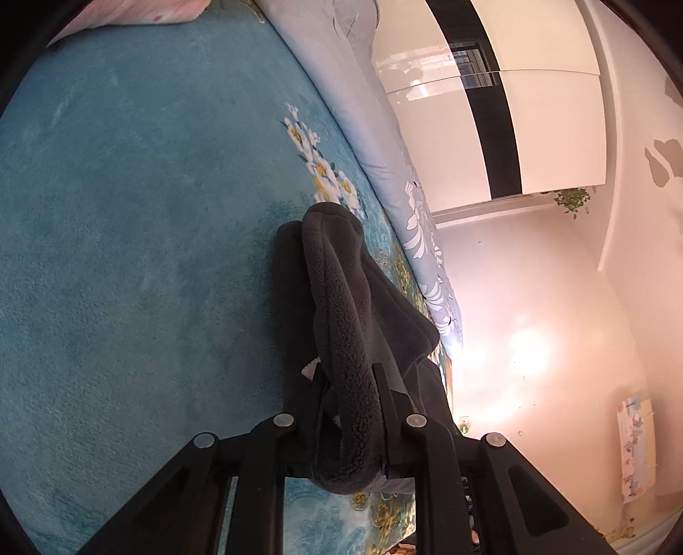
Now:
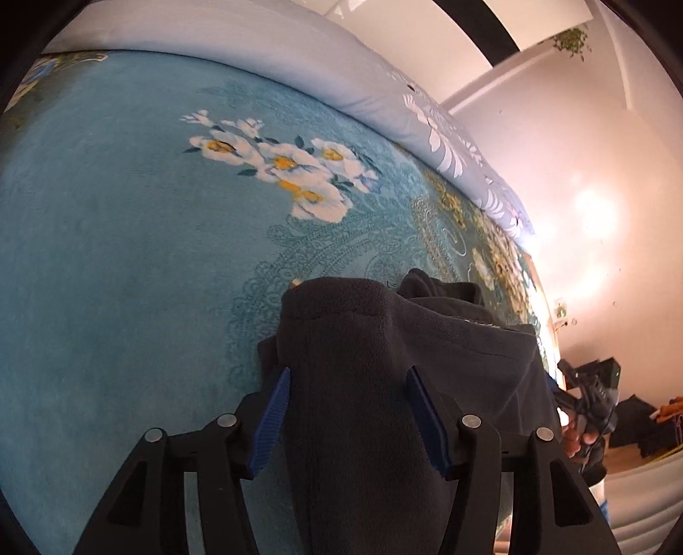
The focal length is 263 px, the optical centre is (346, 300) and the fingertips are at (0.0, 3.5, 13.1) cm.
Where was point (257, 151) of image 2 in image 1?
[311, 152]
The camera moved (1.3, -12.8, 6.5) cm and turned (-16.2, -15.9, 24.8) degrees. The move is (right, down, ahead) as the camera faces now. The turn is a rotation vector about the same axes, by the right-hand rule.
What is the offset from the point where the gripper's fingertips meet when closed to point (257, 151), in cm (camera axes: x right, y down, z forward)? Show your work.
Match in image 1: (311, 152)
Lens distortion: significant, but it mostly cancels in the depth
Corrected for the turn = (311, 152) rotated by (16.2, 15.9, -24.8) degrees = (295, 63)
Shift in y = 63 - 151 = -88 px
Pixels from centre = 63 - 300 = -237 px
Depth = (focal length * move down - pixels from centre * move ahead) / shift = (263 * (-12.8) - (-237) * 6.5) / (-88) = (-3366.4 - (-1540.5)) / (-88) = -1825.9 / (-88) = 20.7 cm
Right of the camera ≈ -8.3 cm
Down from the camera ≈ -13.9 cm
From the fingertips = (right, down, depth) - fingertips = (-8.3, -13.9, 20.7) - (0.0, 3.5, 13.1) = (-8.3, -17.4, 7.6) cm
Between the fingers? no
